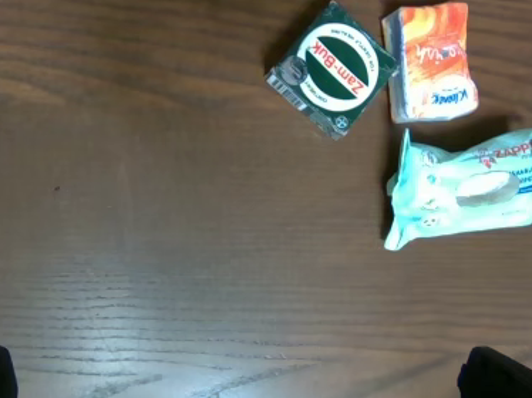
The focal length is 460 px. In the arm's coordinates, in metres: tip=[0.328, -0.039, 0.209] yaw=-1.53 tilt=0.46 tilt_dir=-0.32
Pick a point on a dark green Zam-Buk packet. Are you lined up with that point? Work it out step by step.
Dark green Zam-Buk packet: pixel (336, 68)
Where the gripper would land: (174, 252)
Gap right in the image ~ 0.101 m
Gap up in the image ~ 0.121 m
Image right, in the arm's axes = (cos(yaw), sin(yaw)) = (cos(-1.53), sin(-1.53)) = (0.041, -0.999)
Image up, in the arm's axes = (-sin(yaw), cos(yaw)) = (0.999, 0.041)
Move = gap right * image right + gap up * image up = 0.101 * (0.041, -0.999) + 0.121 * (0.999, 0.041) = (0.125, -0.096) m
New position = tip + move = (0.328, -0.039) + (0.125, -0.096) = (0.453, -0.135) m
Distance to move = sqrt(0.125**2 + (-0.096)**2) = 0.158 m
Lined up (within 0.02 m)? 0.158 >= 0.02, so no
